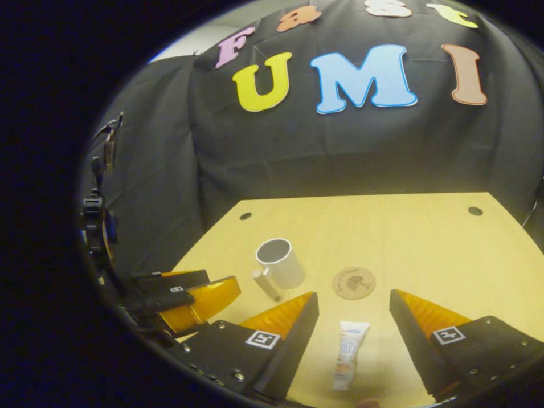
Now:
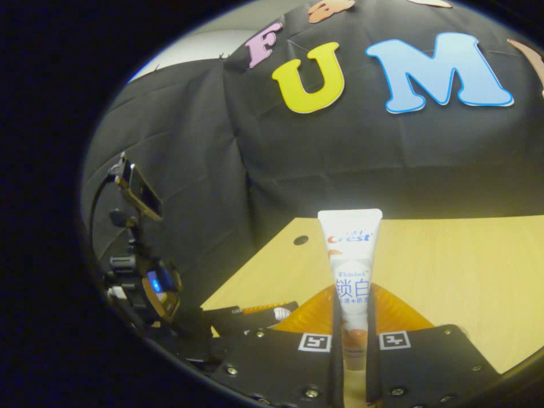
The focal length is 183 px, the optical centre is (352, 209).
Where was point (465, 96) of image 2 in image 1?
[376, 99]
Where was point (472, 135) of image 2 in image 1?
[380, 130]
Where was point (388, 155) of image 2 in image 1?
[314, 146]
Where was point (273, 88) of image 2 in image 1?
[231, 88]
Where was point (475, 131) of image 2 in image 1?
[383, 126]
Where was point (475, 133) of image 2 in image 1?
[383, 127]
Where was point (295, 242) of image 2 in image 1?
[241, 218]
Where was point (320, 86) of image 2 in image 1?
[269, 90]
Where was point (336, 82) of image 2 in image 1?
[282, 87]
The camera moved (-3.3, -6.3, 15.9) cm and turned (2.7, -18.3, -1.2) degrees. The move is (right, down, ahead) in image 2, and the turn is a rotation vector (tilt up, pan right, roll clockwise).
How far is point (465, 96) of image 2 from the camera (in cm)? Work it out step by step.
Same point in image 1: (376, 99)
Lens distortion: too large to triangulate
Estimated depth ≈ 31.0 cm
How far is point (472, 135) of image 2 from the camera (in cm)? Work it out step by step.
Same point in image 1: (380, 130)
Lens distortion: too large to triangulate
Estimated depth ≈ 36.5 cm
